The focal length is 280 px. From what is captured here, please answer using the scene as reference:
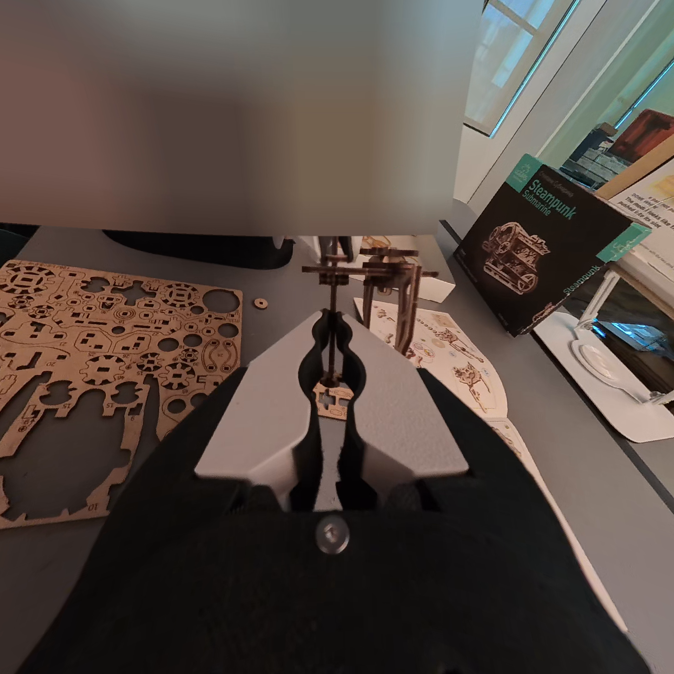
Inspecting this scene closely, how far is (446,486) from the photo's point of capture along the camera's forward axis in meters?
0.061

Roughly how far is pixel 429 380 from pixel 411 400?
12mm

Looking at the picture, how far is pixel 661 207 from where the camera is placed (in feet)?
1.079

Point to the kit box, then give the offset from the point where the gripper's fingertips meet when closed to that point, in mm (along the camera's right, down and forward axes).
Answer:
(540, 255), offset (264, -92, 213)

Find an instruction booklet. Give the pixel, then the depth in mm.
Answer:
[456, 364], 289 mm

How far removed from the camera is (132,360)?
0.632ft

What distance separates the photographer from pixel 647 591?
0.218 metres

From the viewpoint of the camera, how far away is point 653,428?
14.33 inches

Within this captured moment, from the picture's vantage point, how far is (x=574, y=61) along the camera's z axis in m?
2.382

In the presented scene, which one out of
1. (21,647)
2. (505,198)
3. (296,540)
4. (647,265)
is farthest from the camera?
(505,198)

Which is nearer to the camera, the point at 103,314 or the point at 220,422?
the point at 220,422

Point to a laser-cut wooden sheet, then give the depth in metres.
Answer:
(109,346), 0.193 metres

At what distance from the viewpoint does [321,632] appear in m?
0.040

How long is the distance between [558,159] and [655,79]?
1075mm

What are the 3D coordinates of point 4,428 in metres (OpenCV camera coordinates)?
(-0.175, 0.048, 0.149)

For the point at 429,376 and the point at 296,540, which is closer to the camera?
the point at 296,540

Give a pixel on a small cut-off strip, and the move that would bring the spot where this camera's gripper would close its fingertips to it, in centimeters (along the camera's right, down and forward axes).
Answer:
[334, 401], offset (-0.1, 6.6, 7.8)

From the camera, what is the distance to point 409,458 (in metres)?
0.067

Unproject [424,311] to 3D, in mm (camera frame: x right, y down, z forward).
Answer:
(112, -33, 362)

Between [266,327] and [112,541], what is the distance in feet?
0.691

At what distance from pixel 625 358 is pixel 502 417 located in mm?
2792

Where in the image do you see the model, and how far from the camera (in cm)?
(392, 284), 12.3 cm

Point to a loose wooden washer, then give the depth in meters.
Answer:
(260, 302), 0.271 meters
